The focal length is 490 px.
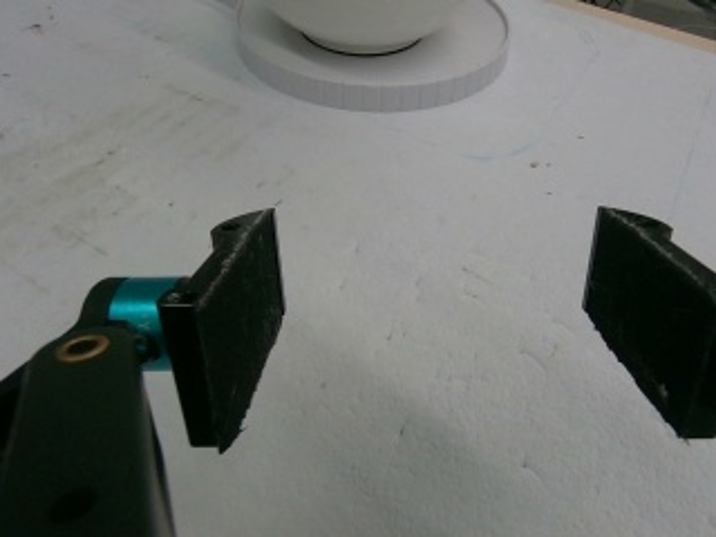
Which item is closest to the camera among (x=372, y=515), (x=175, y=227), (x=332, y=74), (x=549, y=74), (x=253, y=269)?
(x=253, y=269)

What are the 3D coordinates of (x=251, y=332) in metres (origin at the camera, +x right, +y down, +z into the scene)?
(-0.020, 0.012, 0.096)

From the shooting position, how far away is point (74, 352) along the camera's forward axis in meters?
0.072

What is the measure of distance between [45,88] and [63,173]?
77 mm

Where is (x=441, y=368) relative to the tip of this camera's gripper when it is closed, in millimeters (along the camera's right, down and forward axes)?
(10, 27, 49)

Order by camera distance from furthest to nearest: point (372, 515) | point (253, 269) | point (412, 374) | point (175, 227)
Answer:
point (175, 227) → point (412, 374) → point (372, 515) → point (253, 269)

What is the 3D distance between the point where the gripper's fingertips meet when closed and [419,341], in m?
0.058

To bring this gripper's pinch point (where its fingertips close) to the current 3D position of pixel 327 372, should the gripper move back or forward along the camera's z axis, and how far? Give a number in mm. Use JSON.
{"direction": "forward", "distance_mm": 48}

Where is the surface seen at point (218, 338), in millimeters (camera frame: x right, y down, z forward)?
(-23, 11, 81)

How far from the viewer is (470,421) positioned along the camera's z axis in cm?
14.8

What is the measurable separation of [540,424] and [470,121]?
16.1 cm

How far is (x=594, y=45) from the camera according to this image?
12.08 inches

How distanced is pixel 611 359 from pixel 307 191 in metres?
0.138

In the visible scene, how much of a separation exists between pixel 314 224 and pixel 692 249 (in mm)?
158

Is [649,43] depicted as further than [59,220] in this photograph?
Yes

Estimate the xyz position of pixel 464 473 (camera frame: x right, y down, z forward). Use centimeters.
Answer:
(3.1, 5.9, 13.8)

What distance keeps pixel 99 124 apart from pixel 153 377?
15.2 cm

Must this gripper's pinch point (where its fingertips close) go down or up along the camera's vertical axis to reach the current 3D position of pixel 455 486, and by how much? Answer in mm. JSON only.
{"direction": "down", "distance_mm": 56}

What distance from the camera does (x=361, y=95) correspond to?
0.824 feet

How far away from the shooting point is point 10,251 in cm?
19.4

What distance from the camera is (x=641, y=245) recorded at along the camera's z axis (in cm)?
8.9

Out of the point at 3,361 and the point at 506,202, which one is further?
the point at 506,202

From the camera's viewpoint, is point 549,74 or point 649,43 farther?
point 649,43

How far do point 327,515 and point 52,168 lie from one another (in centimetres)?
19.2

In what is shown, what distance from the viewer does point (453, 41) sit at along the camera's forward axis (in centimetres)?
28.0

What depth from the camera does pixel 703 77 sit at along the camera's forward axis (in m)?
0.282

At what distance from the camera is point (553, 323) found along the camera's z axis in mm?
170
